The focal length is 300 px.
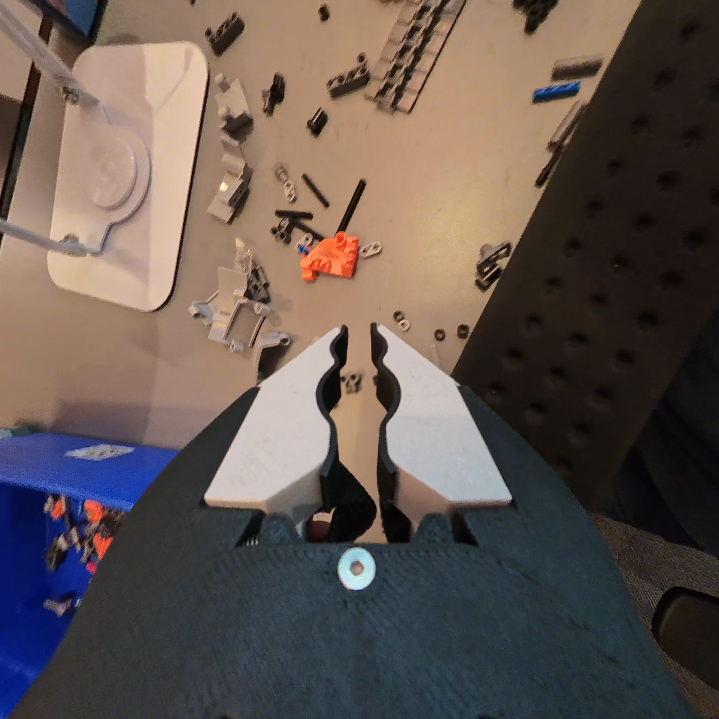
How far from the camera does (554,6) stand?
7.05 inches

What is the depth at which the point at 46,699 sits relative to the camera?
0.131 feet

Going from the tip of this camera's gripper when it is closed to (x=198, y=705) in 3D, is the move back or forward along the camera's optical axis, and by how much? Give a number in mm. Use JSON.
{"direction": "back", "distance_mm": 115}

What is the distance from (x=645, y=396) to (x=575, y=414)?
3.3 cm

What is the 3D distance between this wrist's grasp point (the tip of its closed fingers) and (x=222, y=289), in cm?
14.6

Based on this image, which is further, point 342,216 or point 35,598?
point 35,598

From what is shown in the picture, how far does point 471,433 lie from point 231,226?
0.255 meters

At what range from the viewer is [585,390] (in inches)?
6.43

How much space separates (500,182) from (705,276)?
0.380ft

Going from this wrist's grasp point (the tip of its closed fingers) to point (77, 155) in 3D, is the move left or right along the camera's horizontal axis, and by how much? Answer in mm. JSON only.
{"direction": "left", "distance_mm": 274}

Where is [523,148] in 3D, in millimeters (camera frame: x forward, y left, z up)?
(187, -102, 130)

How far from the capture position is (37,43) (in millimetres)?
229

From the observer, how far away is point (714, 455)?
0.238 metres

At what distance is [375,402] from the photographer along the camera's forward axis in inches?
8.63

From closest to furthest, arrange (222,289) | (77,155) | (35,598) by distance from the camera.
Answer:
(222,289), (77,155), (35,598)

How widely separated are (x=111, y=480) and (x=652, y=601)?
1.294m

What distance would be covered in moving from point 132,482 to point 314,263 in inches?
7.14

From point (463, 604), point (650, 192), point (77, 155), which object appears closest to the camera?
point (463, 604)

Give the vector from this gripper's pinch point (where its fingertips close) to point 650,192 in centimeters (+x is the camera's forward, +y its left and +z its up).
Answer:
(0.1, -14.7, 6.9)

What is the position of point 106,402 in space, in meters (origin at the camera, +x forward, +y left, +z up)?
(0.298, 0.250, -0.042)

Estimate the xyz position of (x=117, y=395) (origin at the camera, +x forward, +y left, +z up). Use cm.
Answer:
(29.4, 23.6, -3.5)

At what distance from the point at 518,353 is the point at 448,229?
9.3cm

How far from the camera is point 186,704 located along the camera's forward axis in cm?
3.7

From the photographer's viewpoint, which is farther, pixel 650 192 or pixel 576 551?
pixel 650 192

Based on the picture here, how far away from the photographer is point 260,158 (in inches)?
9.47

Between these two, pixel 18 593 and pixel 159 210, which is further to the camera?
pixel 18 593

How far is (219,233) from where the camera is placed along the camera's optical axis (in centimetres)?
25.5
